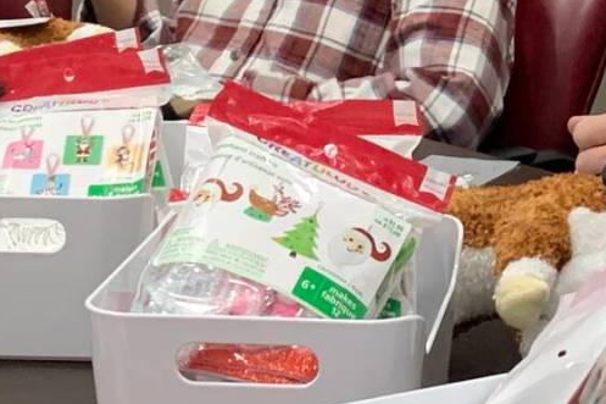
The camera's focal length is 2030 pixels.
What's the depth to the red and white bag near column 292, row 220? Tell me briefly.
4.5 feet, roughly.

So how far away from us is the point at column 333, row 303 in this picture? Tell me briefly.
Its depth is about 4.4 feet.

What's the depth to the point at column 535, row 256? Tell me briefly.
It's about 4.7 feet away.

